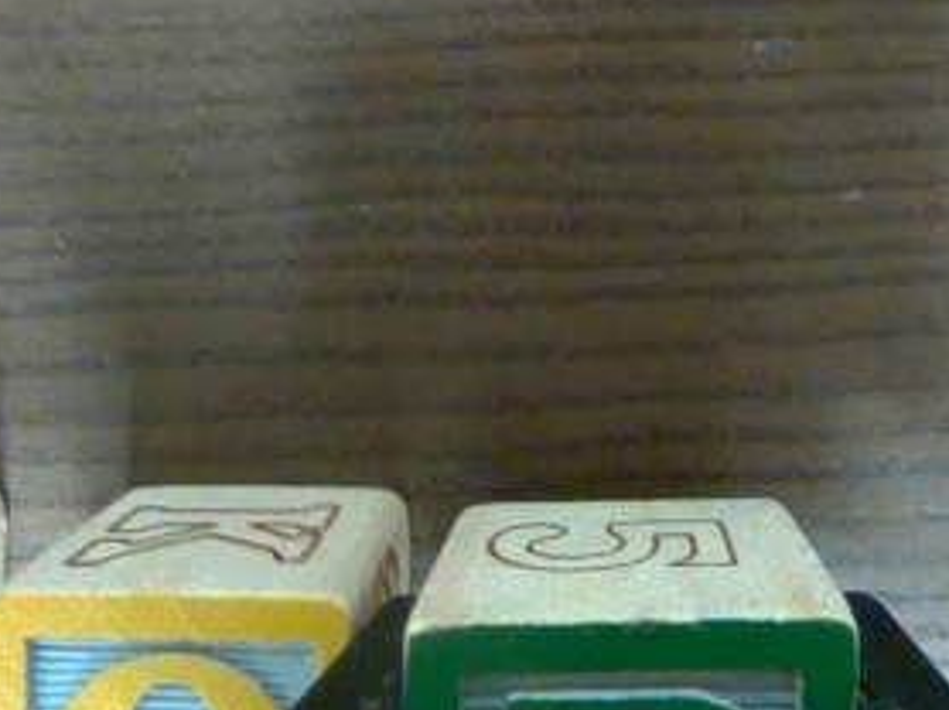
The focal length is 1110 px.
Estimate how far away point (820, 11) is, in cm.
11.3
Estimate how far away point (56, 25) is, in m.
0.110
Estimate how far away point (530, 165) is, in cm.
11.3
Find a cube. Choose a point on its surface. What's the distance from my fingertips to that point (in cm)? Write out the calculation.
Where the fingertips would meet: pixel (598, 666), depth ≈ 9.5 cm
Cube: pixel (636, 633), depth ≈ 7.2 cm
Ahead = object depth - fingertip depth = 7.2 - 9.5 = -2.3 cm
Right of the fingertips ≈ 0.3 cm
Down from the fingertips ≈ -1.0 cm
Straight-line distance = sqrt(ahead^2 + right^2 + down^2) = sqrt((-2.3)^2 + 0.3^2 + (-1.0)^2) = 2.5 cm
